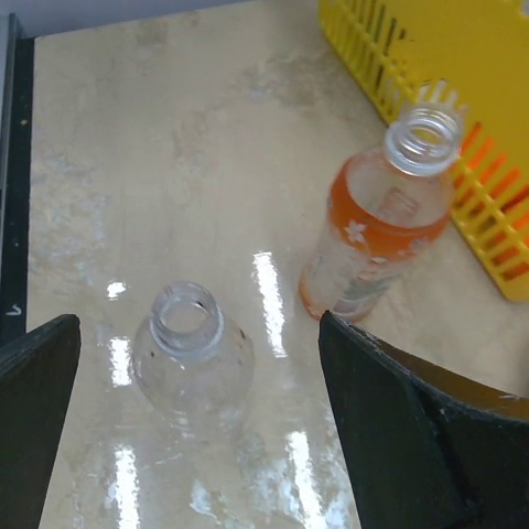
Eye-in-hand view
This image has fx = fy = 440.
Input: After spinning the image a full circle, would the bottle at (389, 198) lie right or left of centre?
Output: right
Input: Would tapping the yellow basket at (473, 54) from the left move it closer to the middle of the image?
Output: no
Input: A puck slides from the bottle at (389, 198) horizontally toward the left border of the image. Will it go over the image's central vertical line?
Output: yes
